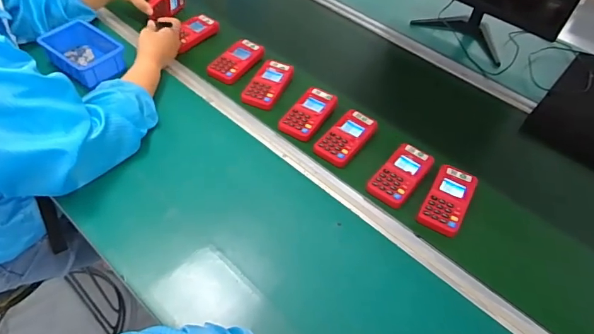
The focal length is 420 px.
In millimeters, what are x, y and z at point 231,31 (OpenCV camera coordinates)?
(-218, -451, 1409)

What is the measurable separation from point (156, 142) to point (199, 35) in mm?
301

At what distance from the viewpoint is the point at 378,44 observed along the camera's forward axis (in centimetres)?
128.5

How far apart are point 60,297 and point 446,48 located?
1226 mm

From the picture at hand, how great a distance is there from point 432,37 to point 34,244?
0.95 m

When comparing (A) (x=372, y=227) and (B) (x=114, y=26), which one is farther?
(B) (x=114, y=26)

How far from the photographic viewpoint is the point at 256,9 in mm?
1384

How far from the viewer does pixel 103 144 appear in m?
0.62

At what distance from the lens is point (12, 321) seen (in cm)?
118.1

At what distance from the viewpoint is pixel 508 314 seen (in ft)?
1.81

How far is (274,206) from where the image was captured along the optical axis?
665 millimetres

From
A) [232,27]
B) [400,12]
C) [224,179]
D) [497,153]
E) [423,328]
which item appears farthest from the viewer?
[400,12]

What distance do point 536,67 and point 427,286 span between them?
2.105 ft

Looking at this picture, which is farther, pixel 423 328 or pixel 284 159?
pixel 284 159

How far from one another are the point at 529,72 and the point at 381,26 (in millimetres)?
339

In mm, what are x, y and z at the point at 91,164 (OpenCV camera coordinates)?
(-296, -4, 610)

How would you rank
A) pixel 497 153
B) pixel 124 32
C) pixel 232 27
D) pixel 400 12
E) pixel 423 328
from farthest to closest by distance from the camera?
pixel 400 12 > pixel 232 27 > pixel 497 153 > pixel 124 32 > pixel 423 328

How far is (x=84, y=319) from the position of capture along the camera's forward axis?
1183mm

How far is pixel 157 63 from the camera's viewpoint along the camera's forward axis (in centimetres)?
78.7

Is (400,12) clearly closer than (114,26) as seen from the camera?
No

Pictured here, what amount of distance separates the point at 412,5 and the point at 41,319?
196.0 centimetres

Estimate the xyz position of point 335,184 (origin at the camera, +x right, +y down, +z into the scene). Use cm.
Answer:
(6.1, 2.9, 67.9)

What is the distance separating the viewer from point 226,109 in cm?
77.5
